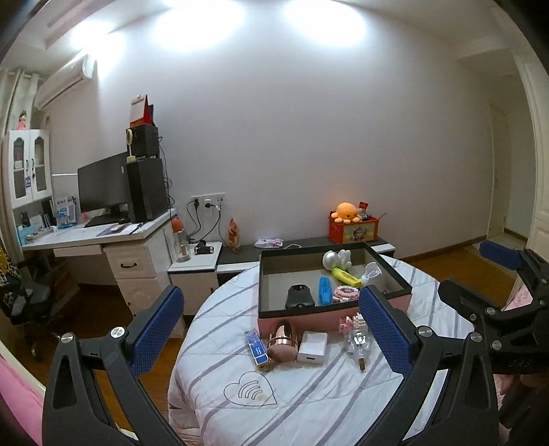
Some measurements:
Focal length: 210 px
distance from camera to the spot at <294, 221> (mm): 1506
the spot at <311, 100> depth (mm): 1266
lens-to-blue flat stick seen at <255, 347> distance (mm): 282
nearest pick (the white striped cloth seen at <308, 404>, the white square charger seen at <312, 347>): white striped cloth
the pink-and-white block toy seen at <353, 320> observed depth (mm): 293
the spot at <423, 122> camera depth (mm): 1357
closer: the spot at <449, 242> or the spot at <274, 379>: spot at <274, 379>
